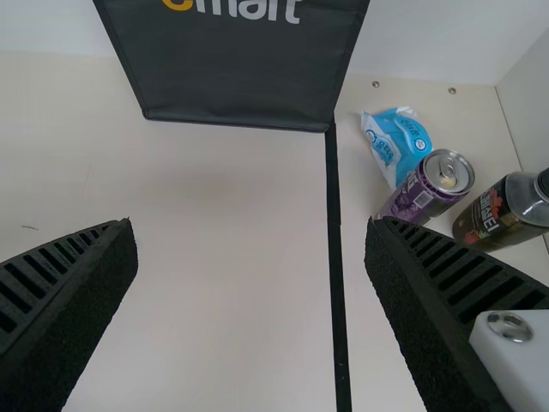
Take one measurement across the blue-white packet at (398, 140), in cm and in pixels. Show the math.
Real span ≈ 7.8 cm
Edges: (373, 153), (423, 128)
Apparent span = sqrt((423 - 373)^2 + (153 - 128)^2) = 56 px
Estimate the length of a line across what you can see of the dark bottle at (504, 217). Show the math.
Real span ≈ 7.7 cm
Edges: (495, 183), (512, 245)
Apparent span = sqrt((512 - 495)^2 + (245 - 183)^2) = 64 px
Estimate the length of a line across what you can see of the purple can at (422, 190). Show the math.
Real span ≈ 5.4 cm
Edges: (407, 175), (443, 211)
Apparent span = sqrt((443 - 407)^2 + (211 - 175)^2) = 51 px
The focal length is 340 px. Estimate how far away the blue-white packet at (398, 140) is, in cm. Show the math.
Distance from the camera = focal length * real span / apparent span = 340 * 7.8 / 56 = 47.4 cm
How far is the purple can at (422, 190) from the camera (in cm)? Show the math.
Distance from the camera = focal length * real span / apparent span = 340 * 5.4 / 51 = 36.0 cm
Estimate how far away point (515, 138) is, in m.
0.55
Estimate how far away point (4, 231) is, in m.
0.43
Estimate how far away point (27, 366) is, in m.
0.06
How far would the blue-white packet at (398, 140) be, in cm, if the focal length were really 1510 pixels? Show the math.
Distance from the camera = focal length * real span / apparent span = 1510 * 7.8 / 56 = 210.3 cm
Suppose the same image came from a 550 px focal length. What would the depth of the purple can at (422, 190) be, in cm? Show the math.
Distance from the camera = focal length * real span / apparent span = 550 * 5.4 / 51 = 58.2 cm
